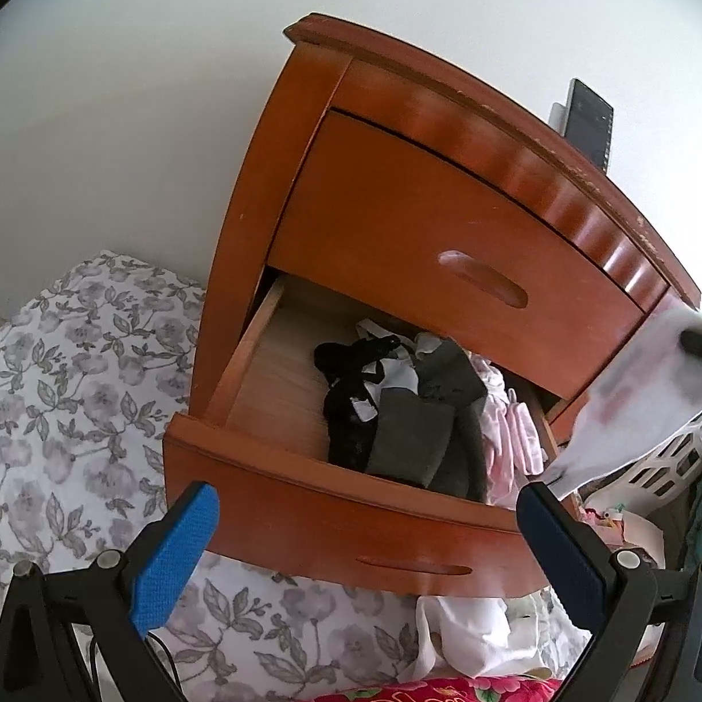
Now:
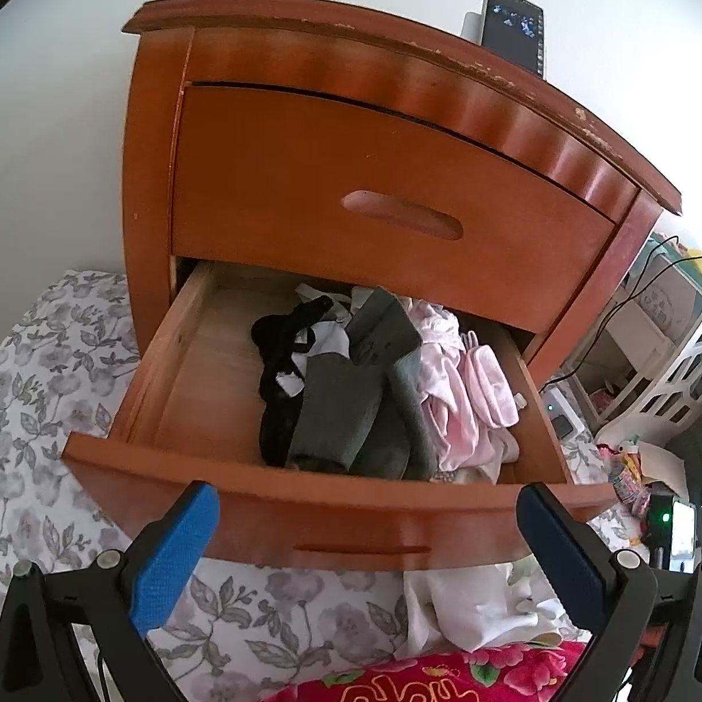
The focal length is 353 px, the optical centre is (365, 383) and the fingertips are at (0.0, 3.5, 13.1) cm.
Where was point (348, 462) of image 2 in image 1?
[426, 483]
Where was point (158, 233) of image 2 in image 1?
[259, 240]
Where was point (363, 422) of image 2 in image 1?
[437, 452]
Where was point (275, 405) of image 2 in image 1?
[345, 427]
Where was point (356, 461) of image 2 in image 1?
[427, 485]
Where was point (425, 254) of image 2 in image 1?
[491, 316]
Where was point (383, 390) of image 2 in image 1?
[452, 428]
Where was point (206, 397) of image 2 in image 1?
[267, 408]
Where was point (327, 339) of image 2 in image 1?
[397, 375]
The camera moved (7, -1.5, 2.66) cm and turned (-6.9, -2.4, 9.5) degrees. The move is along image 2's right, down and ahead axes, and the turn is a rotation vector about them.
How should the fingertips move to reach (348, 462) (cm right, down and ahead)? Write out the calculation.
Match in image 1: (426, 483)
Lens distortion: small
Without the rotation = (426, 483) rotated by (6.9, 2.4, -9.5) degrees = (452, 427)
Disparity in x = 452 − 348 = 104 px
Pixels from centre = 452 − 365 = 87 px
Depth = (focal length × move right − pixels from centre × move ahead) ÷ disparity = (353 × 7 − 87 × 2.66) ÷ 104 = (2471 − 231.42) ÷ 104 = 2239.58 ÷ 104 = 21.5 cm
Right of the camera = (x − centre x) × depth ÷ focal length = (348 − 365) × 21.5 ÷ 353 = -1.0 cm
Down from the camera = (y − centre y) × depth ÷ focal length = (462 − 383) × 21.5 ÷ 353 = 4.8 cm
Offset = (right, down, depth) − fingertips = (-1.0, 4.8, 21.5) − (0.0, 3.5, 13.1) = (-1.0, 1.3, 8.4) cm
Is that point where the fingertips would close? no
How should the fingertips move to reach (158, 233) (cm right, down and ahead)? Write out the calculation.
Match in image 1: (259, 240)
Lens distortion: too large to triangulate
Depth ≈ 23.6 cm
Right of the camera ≈ -17.2 cm
Down from the camera ≈ -12.4 cm
Offset = (right, down, depth) − fingertips = (-17.2, -12.4, 23.6) − (0.0, 3.5, 13.1) = (-17.2, -15.9, 10.5) cm
Is that point where the fingertips would close? no
